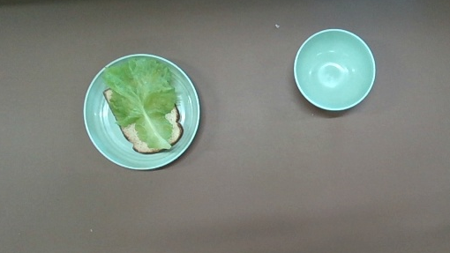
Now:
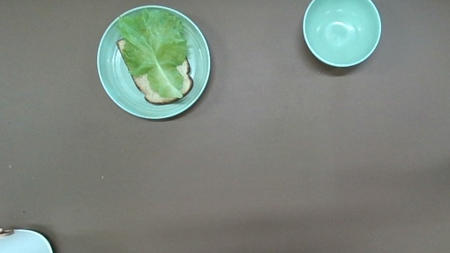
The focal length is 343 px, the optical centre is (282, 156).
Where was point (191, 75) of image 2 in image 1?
[180, 122]
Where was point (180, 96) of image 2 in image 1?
[168, 147]
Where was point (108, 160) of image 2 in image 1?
[96, 213]
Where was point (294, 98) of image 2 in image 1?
[288, 142]
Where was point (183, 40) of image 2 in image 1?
[171, 88]
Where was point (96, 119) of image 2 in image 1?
[84, 171]
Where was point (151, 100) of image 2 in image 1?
[140, 149]
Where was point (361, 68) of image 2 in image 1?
[356, 109]
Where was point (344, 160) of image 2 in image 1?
[343, 205]
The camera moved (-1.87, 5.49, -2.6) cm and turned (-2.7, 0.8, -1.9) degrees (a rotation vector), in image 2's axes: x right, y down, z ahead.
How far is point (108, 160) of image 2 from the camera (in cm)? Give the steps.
Match in image 1: (96, 213)
Lens distortion: small
Corrected for the turn = (96, 213) rotated by (2.7, -0.8, 1.9) degrees = (89, 191)
Disparity in y = 191 − 160 = 31 px
Pixels from centre = 191 − 156 = 35 px
Depth = (focal length × move down − pixels from centre × move ahead) ÷ disparity = (343 × 5.49 − 35 × (-2.6)) ÷ 31 = (1883.07 − (-91)) ÷ 31 = 1974.07 ÷ 31 = 63.7 cm
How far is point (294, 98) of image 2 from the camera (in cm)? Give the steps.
Match in image 1: (288, 142)
Lens distortion: small
Corrected for the turn = (288, 142) rotated by (2.7, -0.8, 1.9) degrees = (284, 126)
Disparity in y = 126 − 98 = 28 px
Pixels from centre = 126 − 156 = -30 px
Depth = (focal length × move down − pixels from centre × move ahead) ÷ disparity = (343 × 5.49 − (-30) × (-2.6)) ÷ 28 = (1883.07 − 78) ÷ 28 = 1805.07 ÷ 28 = 64.5 cm
